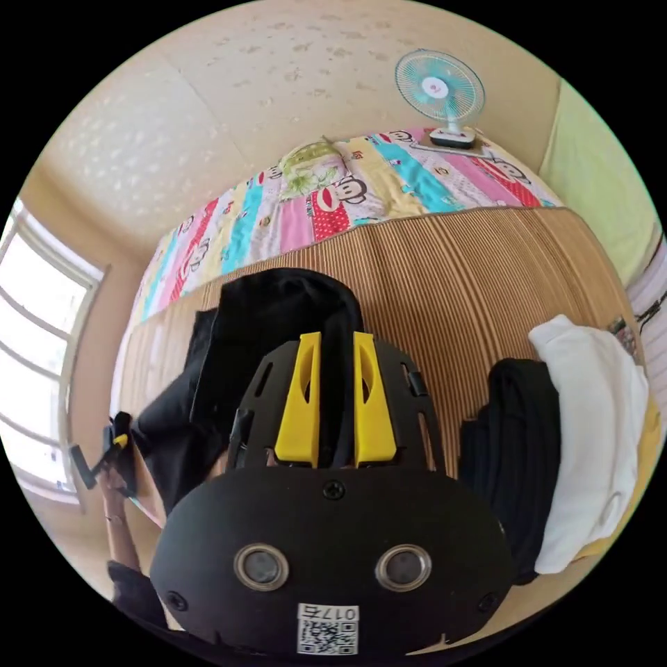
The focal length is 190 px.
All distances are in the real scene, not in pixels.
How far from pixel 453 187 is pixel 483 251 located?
10.30 inches

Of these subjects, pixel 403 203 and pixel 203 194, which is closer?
pixel 403 203

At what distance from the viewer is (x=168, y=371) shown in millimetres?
476

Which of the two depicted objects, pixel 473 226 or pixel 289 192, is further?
pixel 289 192

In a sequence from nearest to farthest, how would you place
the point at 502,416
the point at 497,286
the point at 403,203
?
the point at 502,416 → the point at 497,286 → the point at 403,203

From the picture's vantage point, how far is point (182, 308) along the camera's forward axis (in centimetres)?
55.2

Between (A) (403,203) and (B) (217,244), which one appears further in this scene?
(B) (217,244)

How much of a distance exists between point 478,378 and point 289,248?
50.8 centimetres

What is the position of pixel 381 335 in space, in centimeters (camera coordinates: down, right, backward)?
(-1.3, 7.7, -31.4)

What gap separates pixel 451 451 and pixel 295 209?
0.732 m

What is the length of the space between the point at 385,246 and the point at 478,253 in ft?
0.640

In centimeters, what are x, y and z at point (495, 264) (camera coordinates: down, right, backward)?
(-15.4, 31.6, -28.8)

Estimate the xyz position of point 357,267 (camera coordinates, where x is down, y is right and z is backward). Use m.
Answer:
(-0.151, 0.046, -0.373)

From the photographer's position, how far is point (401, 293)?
33.0 cm

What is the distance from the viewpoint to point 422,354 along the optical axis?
28.8cm

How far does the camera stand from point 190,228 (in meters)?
0.836

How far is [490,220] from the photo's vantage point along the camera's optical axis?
0.316 m

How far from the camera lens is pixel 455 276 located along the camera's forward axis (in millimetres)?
308

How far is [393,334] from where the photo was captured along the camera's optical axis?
31.0 centimetres

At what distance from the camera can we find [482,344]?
26.0 centimetres

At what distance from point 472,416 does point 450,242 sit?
0.332 metres

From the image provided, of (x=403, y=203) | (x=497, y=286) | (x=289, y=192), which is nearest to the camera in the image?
(x=497, y=286)

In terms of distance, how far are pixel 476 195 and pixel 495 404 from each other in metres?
0.524
